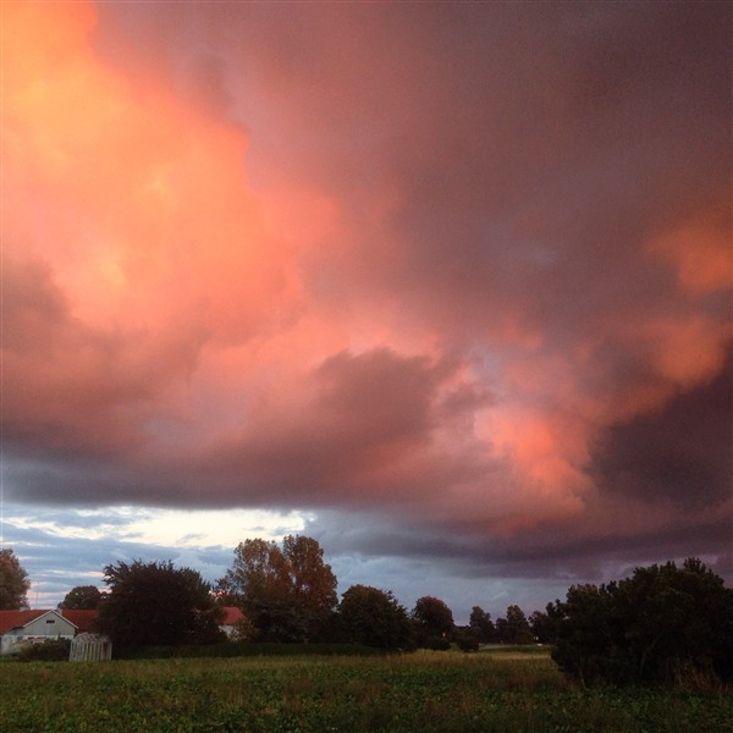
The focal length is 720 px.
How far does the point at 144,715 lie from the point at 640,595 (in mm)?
20514

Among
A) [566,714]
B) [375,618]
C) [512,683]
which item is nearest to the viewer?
[566,714]

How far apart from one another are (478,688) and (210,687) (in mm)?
11481

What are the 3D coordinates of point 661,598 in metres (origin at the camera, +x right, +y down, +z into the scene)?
(12.14, 9.53, 29.50)

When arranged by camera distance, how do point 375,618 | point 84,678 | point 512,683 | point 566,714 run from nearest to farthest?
point 566,714
point 512,683
point 84,678
point 375,618

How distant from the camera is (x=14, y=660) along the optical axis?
2672 inches

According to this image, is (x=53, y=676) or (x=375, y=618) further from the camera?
(x=375, y=618)

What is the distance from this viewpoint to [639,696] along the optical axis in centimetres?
2686

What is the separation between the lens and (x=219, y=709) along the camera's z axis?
2509 centimetres

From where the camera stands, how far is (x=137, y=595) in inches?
2596

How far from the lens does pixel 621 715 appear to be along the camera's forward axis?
2206 centimetres

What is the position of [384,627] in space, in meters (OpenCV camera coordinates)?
(1.58, 23.31, 64.06)

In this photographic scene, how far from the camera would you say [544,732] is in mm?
19859

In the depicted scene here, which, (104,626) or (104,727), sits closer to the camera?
(104,727)

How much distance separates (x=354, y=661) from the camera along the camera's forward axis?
5150 cm

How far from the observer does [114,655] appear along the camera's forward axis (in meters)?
65.7

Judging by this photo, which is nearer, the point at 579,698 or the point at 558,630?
the point at 579,698

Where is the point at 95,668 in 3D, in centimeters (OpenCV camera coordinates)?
(-1688, 1886, 4472)

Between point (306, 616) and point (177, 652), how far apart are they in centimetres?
1229

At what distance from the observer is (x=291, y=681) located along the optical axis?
107 feet

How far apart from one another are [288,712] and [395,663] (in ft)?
80.2

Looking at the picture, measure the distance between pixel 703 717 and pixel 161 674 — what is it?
2767 centimetres

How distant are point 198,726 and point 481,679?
14735 mm
